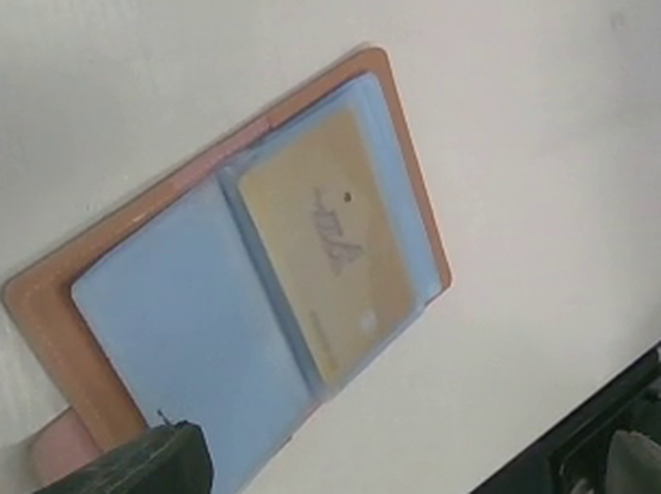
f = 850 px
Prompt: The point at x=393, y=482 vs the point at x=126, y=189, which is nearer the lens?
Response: the point at x=126, y=189

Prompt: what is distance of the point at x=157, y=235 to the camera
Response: around 10.1 inches

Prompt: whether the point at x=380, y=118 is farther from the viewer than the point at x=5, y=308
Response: yes

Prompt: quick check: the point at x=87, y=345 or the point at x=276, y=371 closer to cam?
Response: the point at x=87, y=345

